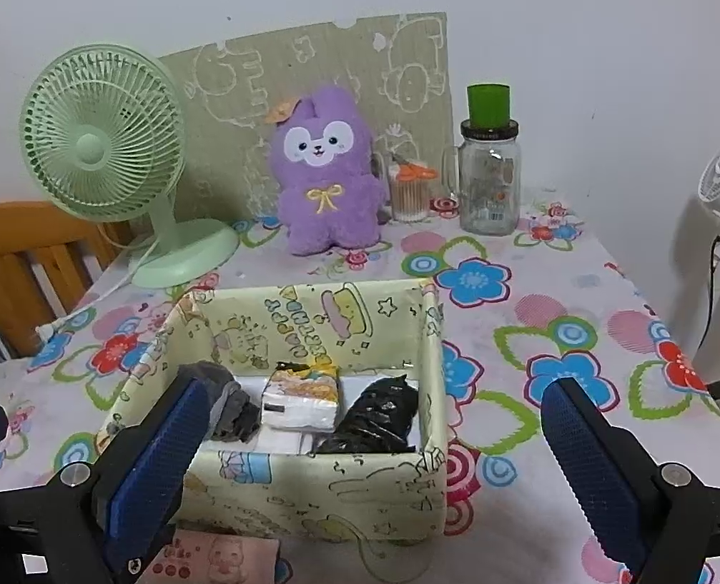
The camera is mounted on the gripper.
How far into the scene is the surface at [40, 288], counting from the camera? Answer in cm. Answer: 77.6 cm.
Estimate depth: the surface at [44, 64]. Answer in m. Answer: 0.526 m.
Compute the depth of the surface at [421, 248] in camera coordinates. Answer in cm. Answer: 53.7 cm.
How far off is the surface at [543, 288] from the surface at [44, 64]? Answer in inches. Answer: 32.4 in.
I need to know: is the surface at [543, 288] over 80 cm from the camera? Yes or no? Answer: No.
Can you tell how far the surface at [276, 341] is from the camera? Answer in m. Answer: 0.342 m.
